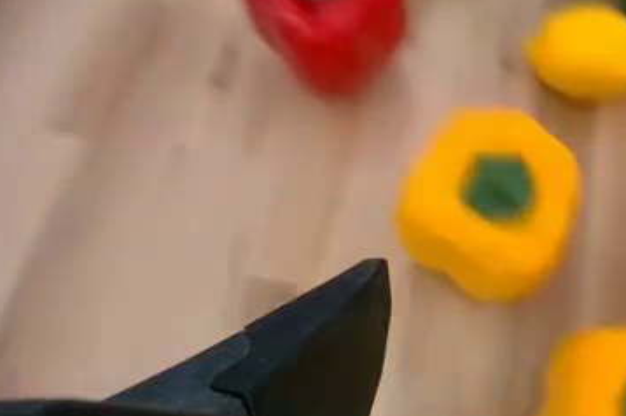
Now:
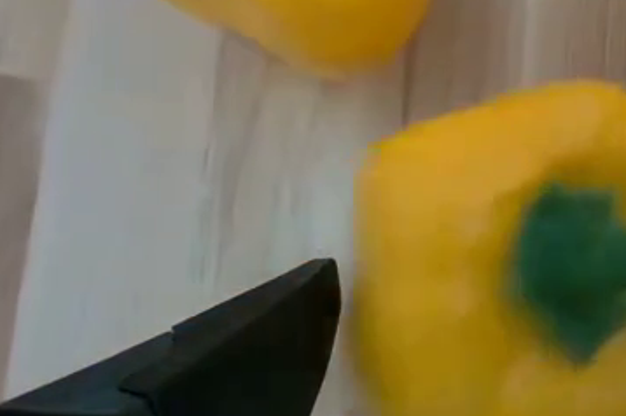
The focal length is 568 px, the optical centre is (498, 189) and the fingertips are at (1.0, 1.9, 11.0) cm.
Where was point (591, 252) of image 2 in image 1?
out of view
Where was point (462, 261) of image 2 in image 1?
[608, 402]
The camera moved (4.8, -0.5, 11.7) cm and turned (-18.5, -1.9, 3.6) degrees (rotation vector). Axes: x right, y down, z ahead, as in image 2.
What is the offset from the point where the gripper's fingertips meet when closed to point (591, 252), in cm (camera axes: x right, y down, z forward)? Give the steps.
In image 1: out of view, so can't triangulate
Depth ~ 9.3 cm
Right of the camera = (x - centre x) * depth / focal length = (591 - 498) * 9.3 / 568 = 1.5 cm
Down from the camera = (y - centre y) * depth / focal length = (252 - 189) * 9.3 / 568 = 1.0 cm
Offset = (right, down, depth) - fingertips = (1.5, 1.0, 9.3) - (1.0, 1.9, 11.0) = (0.5, -0.9, -1.7) cm
Is that point where the fingertips would close? maybe
